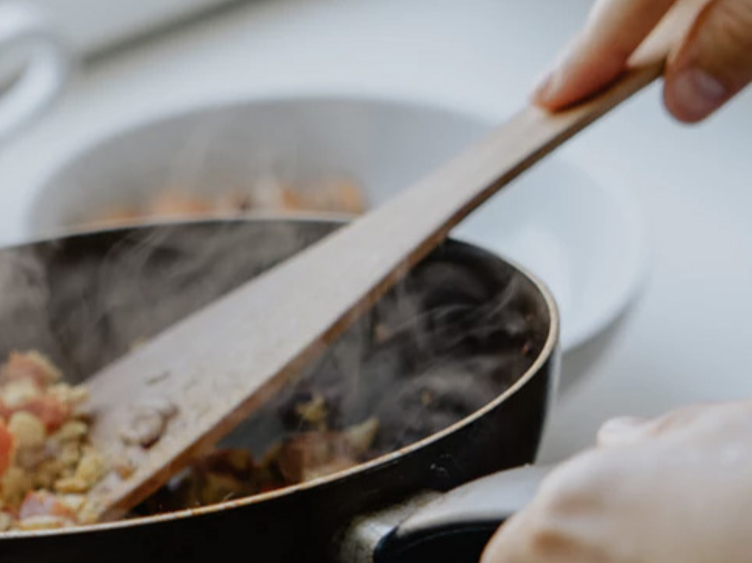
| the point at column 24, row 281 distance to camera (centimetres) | 71 |
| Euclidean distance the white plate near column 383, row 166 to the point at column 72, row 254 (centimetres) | 21 |
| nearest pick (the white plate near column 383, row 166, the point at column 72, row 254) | point at column 72, row 254 |
